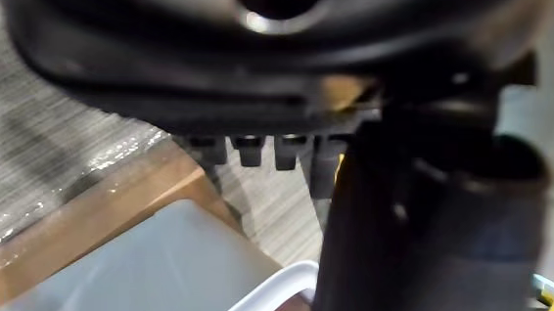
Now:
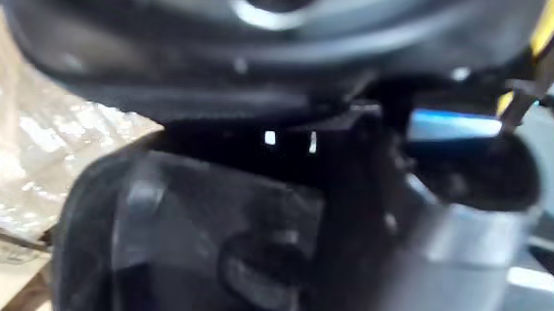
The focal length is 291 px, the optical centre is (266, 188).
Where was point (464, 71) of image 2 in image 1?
moved
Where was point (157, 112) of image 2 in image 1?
on the gripper
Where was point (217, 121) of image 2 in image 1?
on the gripper
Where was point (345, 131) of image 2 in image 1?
on the gripper
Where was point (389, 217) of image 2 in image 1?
on the gripper
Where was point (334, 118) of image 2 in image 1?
on the gripper
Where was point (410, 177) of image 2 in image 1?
on the gripper
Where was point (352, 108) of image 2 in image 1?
on the gripper
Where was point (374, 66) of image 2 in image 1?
on the gripper
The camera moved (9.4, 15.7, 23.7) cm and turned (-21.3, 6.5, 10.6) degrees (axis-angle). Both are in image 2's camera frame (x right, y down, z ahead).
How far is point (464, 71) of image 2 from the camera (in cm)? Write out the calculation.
Match in image 1: it moved, so can't triangulate
Estimated depth ≈ 5.0 cm
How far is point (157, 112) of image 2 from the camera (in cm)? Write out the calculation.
Match in image 1: it moves with the camera, so can't triangulate
Estimated depth ≈ 6.3 cm
